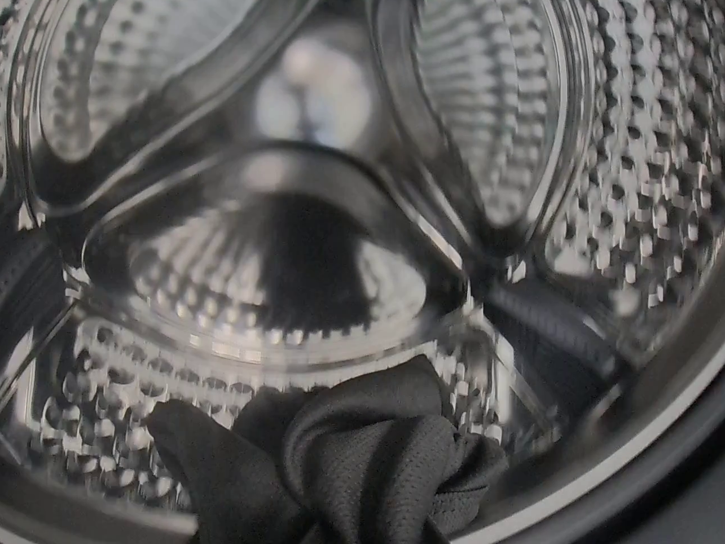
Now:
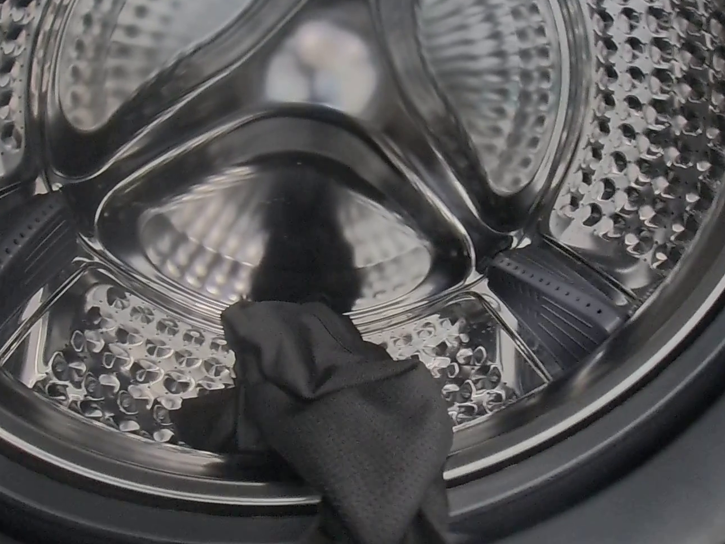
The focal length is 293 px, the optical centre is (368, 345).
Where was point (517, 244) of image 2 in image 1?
[512, 273]
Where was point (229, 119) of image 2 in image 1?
[220, 148]
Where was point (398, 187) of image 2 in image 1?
[393, 217]
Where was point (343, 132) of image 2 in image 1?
[337, 160]
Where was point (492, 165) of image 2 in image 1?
[486, 190]
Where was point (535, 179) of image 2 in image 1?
[530, 208]
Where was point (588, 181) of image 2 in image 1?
[584, 209]
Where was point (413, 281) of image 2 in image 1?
[408, 310]
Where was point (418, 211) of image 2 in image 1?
[413, 241]
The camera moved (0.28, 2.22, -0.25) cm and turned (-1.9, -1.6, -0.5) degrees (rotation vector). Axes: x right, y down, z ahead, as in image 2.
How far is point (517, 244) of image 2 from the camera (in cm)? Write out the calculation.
Match in image 1: (512, 273)
Lens distortion: too large to triangulate
Estimated depth ≈ 30.0 cm
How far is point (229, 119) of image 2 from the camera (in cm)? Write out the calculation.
Match in image 1: (220, 148)
Lens distortion: too large to triangulate
Estimated depth ≈ 17.3 cm
